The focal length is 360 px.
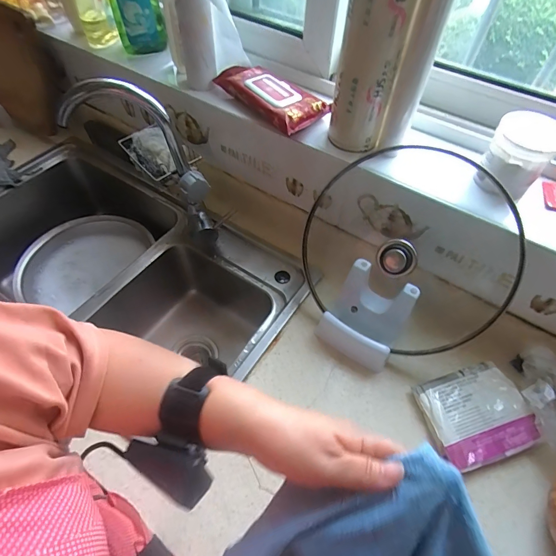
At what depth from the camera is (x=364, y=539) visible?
255mm

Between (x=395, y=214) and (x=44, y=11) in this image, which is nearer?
(x=395, y=214)

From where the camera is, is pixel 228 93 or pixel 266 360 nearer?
pixel 266 360

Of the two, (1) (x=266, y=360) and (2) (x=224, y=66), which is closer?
(1) (x=266, y=360)

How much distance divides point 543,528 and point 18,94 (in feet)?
4.55

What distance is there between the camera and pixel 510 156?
0.49 meters

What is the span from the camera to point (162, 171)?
676 millimetres

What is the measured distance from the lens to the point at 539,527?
1.608ft

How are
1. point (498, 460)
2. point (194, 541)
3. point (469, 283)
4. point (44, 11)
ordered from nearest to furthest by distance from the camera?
point (194, 541)
point (498, 460)
point (469, 283)
point (44, 11)

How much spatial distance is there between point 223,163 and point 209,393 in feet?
1.95

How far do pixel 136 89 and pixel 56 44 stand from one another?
1.514 ft

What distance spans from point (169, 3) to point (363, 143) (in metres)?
0.43

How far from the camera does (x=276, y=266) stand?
2.429ft

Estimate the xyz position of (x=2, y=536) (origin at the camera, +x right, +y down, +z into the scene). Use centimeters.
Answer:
(-15.1, 14.1, 19.6)

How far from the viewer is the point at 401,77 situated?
1.648 feet

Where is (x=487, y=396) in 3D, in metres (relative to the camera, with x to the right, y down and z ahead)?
(0.331, 0.187, 0.566)

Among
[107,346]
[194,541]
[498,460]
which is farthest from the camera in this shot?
[498,460]

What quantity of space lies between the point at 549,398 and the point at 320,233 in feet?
1.49

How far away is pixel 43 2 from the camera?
34.51 inches

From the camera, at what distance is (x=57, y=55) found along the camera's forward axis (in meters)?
0.81

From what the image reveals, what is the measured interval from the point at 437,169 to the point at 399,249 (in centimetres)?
16.5

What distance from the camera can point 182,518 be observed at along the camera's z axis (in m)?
0.48

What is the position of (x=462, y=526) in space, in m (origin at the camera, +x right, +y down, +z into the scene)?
(0.138, 0.186, 0.268)
